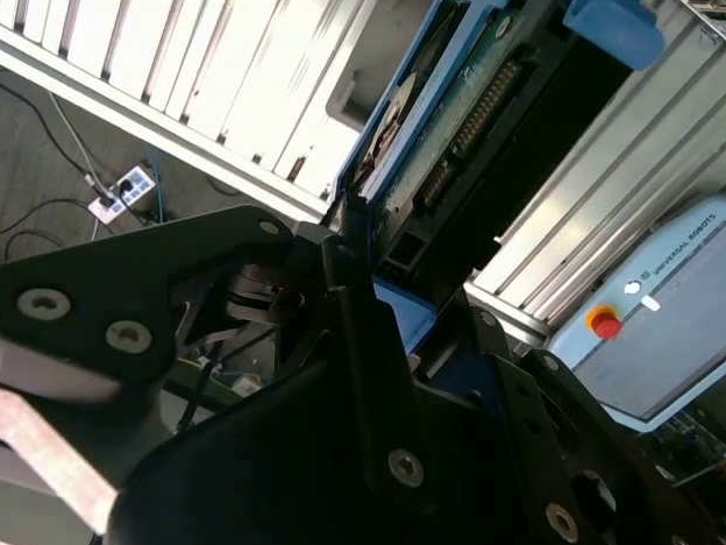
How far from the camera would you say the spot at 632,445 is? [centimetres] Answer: 10.0
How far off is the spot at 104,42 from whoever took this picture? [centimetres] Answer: 42.3
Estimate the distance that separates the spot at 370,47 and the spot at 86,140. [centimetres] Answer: 122.1
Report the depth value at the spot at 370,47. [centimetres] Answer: 41.4
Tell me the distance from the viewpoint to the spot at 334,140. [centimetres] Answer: 47.0
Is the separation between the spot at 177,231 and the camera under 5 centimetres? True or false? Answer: false
